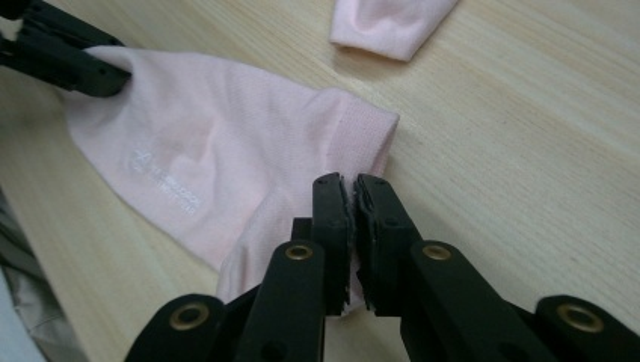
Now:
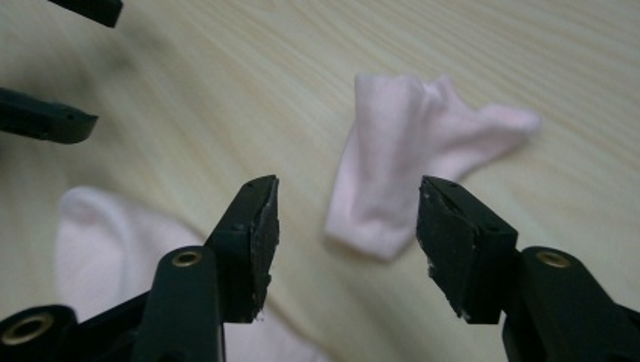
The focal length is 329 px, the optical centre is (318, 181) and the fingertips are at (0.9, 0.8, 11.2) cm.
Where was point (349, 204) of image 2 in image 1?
[353, 9]
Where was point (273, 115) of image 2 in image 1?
out of view
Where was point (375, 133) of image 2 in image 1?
out of view
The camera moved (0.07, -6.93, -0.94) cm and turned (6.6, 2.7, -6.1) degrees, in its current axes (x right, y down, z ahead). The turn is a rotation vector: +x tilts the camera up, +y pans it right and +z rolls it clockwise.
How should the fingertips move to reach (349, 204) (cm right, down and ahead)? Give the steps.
Same point in image 1: (353, 9)
Lens distortion: small
Without the rotation = (353, 9) rotated by (-6.6, -2.7, 6.1) degrees = (351, 59)
Parallax in y = 59 - 204 = -145 px
Pixels from centre = 59 - 181 = -122 px
Depth = (focal length * move down - pixels from centre * move ahead) / parallax = (329 * (-6.93) - (-122) * (-0.94)) / (-145) = (-2279.97 - 114.68) / (-145) = -2394.65 / (-145) = 16.5 cm
Right of the camera = (x - centre x) * depth / focal length = (349 - 318) * 16.5 / 329 = 1.6 cm
Down from the camera = (y - centre y) * depth / focal length = (204 - 181) * 16.5 / 329 = 1.2 cm
From the fingertips = (right, down, depth) - fingertips = (1.6, 1.2, 16.5) - (0.9, 0.8, 11.2) = (0.7, 0.4, 5.3) cm
Is that point where the fingertips would close? no
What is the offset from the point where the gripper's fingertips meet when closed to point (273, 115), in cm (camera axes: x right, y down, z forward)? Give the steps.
Same point in image 1: out of view, so can't triangulate
Depth ≈ 19.7 cm
Right of the camera = (x - centre x) * depth / focal length = (273 - 318) * 19.7 / 329 = -2.7 cm
Down from the camera = (y - centre y) * depth / focal length = (115 - 181) * 19.7 / 329 = -4.0 cm
From the fingertips = (right, down, depth) - fingertips = (-2.7, -4.0, 19.7) - (0.9, 0.8, 11.2) = (-3.6, -4.8, 8.5) cm
Is that point where the fingertips would close? no
